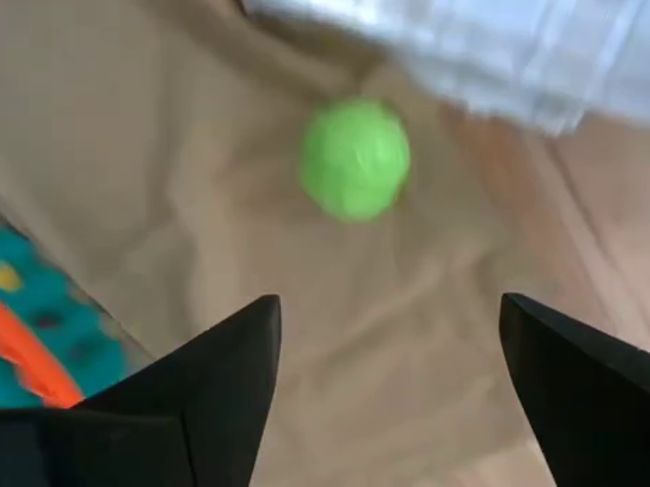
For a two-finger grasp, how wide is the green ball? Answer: 1.9 in
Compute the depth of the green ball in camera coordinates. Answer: 7.4 in
